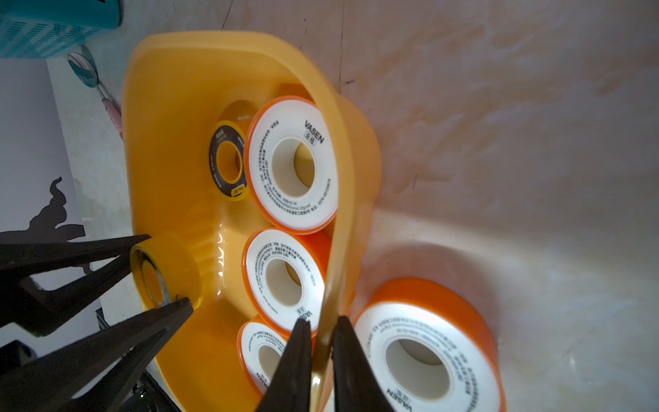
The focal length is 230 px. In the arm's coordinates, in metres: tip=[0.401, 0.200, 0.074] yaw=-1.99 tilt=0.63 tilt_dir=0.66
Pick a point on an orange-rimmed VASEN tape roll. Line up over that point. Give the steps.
Orange-rimmed VASEN tape roll: pixel (285, 259)
Where the gripper would land: (323, 330)
Gap right in the image ≈ -0.052 m
Gap up in the image ≈ 0.003 m
Image right, in the arm's axes = (cos(yaw), sin(yaw)) = (cos(-1.99), sin(-1.99)) = (-0.407, -0.913)
Image up, in the arm's axes = (-sin(yaw), cos(yaw)) = (0.913, -0.407)
Move = gap right · image right + gap up · image up = -0.052 · (-0.407, -0.913) + 0.003 · (0.913, -0.407) = (0.024, 0.046) m
New position = tip + move = (0.401, 0.200) + (0.024, 0.046) = (0.425, 0.246) m
Distance to move = √(0.024² + 0.046²) = 0.052 m
Lined up before the move (within 0.02 m)? 0.052 ≥ 0.02, so no
